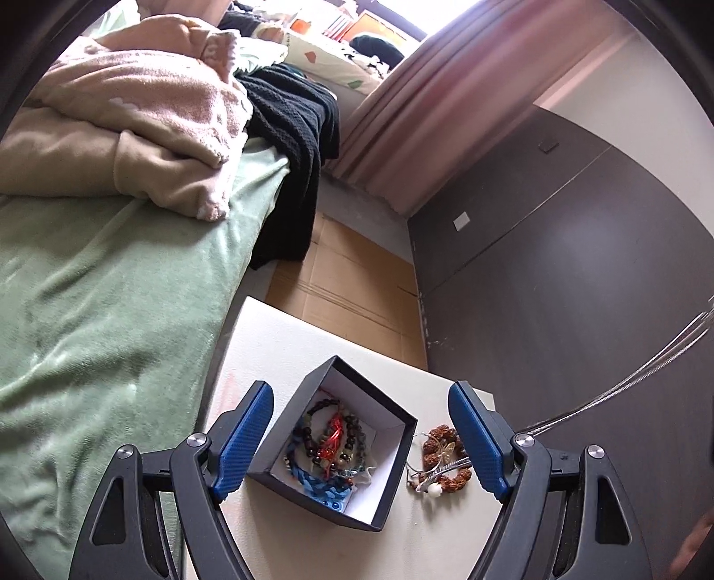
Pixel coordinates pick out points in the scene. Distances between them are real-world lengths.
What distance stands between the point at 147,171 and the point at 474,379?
986 mm

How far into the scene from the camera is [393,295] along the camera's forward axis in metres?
1.202

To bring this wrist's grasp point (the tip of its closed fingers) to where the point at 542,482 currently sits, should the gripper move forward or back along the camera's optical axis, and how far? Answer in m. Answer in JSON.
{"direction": "back", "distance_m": 0.079}

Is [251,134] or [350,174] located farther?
[350,174]

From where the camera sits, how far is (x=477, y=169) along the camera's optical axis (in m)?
1.262

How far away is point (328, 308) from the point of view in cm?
93.9

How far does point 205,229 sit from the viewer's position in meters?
0.271

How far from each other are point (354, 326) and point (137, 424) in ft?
2.753

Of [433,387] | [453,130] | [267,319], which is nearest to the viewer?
[267,319]

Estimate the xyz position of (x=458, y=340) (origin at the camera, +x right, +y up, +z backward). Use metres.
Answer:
(0.379, -0.117, -1.003)

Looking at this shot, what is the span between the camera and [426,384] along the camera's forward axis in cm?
35.9

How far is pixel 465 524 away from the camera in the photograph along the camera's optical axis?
259 mm

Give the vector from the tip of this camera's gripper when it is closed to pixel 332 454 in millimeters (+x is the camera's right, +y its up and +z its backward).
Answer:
(-22, -87, -77)

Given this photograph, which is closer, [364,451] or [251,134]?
[364,451]

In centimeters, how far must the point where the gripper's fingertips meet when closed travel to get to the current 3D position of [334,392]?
13.3

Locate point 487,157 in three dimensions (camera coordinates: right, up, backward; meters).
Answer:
(0.699, 0.833, -1.213)

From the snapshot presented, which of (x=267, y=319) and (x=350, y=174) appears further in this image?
(x=350, y=174)

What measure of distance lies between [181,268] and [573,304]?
916 mm

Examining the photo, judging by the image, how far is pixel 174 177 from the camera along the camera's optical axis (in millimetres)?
221

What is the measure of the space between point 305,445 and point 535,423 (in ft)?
2.312

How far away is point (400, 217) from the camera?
1.674 metres

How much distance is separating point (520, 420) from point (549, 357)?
20.3 cm

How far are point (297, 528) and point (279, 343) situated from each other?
176mm

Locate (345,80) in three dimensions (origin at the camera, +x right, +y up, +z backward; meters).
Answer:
(-0.073, 1.188, -1.050)

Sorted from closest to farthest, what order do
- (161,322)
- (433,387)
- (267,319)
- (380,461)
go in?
(161,322), (380,461), (267,319), (433,387)

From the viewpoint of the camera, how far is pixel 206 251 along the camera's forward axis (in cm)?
26.2

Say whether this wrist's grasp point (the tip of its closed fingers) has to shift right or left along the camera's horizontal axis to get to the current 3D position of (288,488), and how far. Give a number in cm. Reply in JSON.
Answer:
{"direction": "left", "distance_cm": 4.6}
